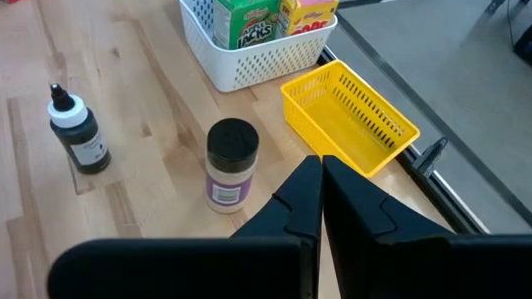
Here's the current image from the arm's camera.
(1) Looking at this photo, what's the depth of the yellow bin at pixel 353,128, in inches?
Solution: I'd say 17.9 in.
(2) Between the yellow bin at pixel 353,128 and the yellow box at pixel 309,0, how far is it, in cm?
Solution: I get 18.0 cm.
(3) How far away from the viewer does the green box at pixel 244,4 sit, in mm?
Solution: It's 374 mm away.
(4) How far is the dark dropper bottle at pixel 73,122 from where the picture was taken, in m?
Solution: 0.281 m from the camera.
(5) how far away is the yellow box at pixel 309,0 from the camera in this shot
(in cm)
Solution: Somewhere near 41.2 cm.
